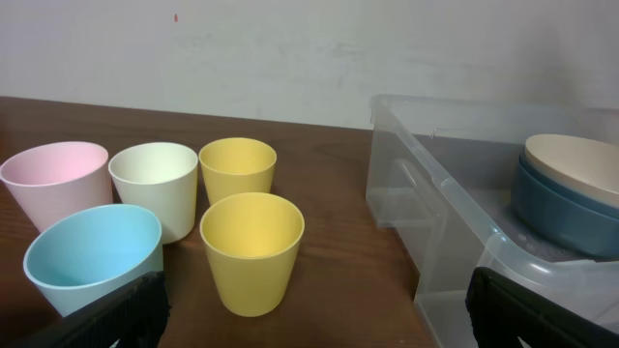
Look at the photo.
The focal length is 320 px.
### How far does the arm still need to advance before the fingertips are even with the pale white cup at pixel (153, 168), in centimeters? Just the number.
22

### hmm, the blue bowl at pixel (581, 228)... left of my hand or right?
right

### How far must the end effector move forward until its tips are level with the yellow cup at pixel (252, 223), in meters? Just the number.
0.16

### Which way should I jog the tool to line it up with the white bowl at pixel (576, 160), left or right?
right

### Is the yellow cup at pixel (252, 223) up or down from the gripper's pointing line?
down

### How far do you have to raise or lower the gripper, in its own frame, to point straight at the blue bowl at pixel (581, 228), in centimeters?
down 13

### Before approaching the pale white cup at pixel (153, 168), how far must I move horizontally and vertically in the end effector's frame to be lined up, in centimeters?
left 16; down 7

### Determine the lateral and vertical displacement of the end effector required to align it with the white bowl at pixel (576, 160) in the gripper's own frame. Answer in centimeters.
right 31; down 7

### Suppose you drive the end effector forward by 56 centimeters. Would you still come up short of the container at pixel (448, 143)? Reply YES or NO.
NO

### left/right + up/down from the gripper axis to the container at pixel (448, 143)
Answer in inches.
right 7; down 3

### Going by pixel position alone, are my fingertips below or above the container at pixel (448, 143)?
below

